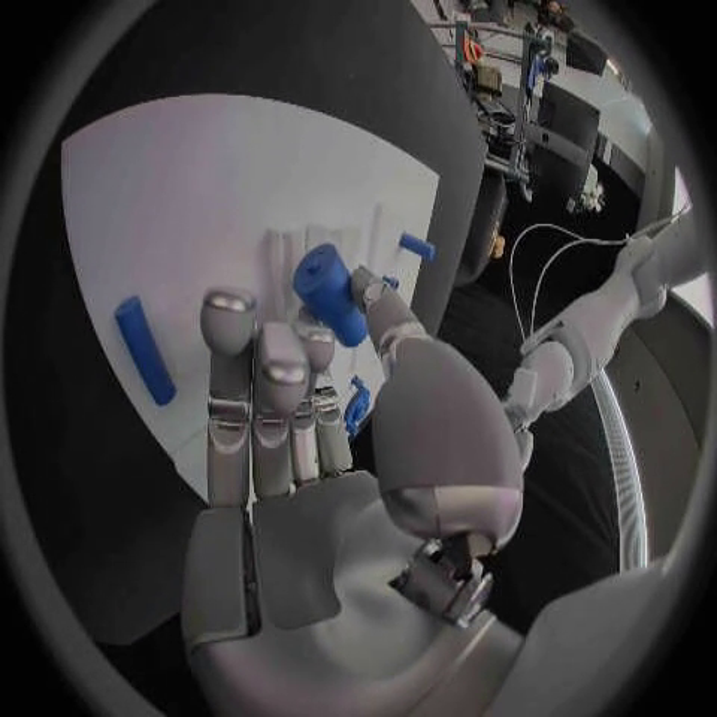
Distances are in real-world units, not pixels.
Question: For the log: distance between the spot at pixel <429, 190> and the spot at pixel <408, 248>?
Answer: Roughly 10.2 centimetres in a straight line.

Question: Ranking the spot at pixel <177, 342> and the spot at pixel <190, 450> by distance from the camera, which comes out farther?
Answer: the spot at pixel <190, 450>

Question: Tell me which of the spot at pixel <429, 230> and the spot at pixel <217, 227> sits nearer to the lens.
Answer: That would be the spot at pixel <217, 227>.

Question: How far is the spot at pixel <190, 450> located from the spot at pixel <429, 230>?
Answer: I'd say 39.3 centimetres.

Question: From the camera's viewpoint, is the spot at pixel <429, 190> closer in than the spot at pixel <197, 277>? Return a boolean.
Answer: False

Question: Looking at this photo, what's the depth of the spot at pixel <408, 248>?
Answer: Maybe 22.2 centimetres.

